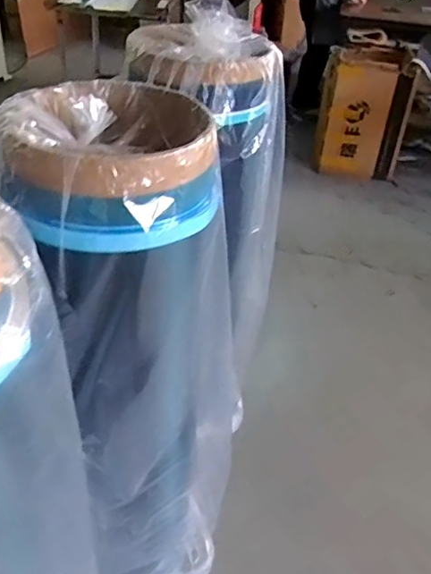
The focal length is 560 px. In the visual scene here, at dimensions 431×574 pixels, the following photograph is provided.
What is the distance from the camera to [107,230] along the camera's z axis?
71.0cm

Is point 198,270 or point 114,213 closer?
point 114,213

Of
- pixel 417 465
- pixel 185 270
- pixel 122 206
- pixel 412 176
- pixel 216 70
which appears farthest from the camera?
pixel 412 176

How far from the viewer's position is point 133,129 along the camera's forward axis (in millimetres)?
841

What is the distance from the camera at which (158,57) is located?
3.290 feet

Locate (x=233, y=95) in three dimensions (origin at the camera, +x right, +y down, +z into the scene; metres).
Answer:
(0.035, -0.359, 1.024)

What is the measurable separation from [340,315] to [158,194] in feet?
5.252

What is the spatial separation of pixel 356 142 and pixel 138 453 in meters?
2.058

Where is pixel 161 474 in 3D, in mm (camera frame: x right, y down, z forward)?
(-112, 384, 1188)

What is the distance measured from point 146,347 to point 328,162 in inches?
84.35

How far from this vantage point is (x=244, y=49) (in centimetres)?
106.1

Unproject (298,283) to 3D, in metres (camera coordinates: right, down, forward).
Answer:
(0.324, -0.015, 2.217)

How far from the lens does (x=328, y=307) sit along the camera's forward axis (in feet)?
7.206

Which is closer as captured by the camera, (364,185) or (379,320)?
(379,320)

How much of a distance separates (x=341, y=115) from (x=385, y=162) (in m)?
0.314

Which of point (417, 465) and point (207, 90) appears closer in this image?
point (207, 90)

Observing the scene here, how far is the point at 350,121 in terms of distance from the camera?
2629 millimetres

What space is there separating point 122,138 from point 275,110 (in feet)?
1.453

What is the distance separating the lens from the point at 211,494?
142.0 cm

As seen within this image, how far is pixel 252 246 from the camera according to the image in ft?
4.107

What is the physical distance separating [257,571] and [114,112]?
163.6 cm

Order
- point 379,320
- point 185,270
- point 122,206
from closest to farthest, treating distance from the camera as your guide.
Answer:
point 122,206 → point 185,270 → point 379,320

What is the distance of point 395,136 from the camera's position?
2.579 m
